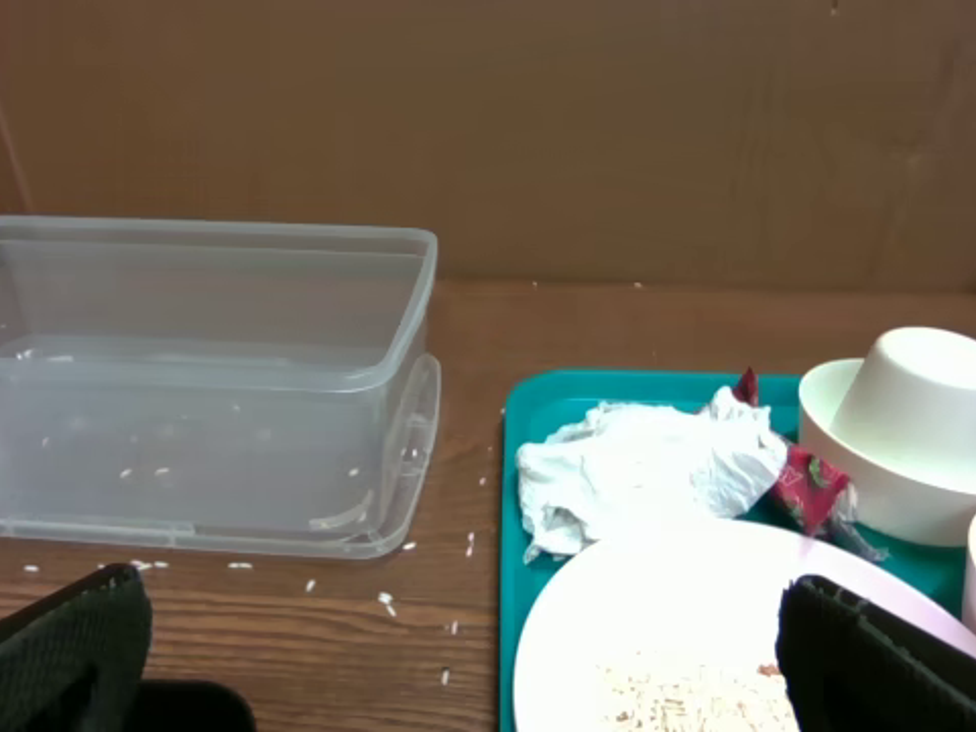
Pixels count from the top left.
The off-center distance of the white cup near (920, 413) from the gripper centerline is 213mm right.
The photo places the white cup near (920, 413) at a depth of 308mm.
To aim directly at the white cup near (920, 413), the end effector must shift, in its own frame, down.
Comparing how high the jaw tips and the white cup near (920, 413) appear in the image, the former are lower.
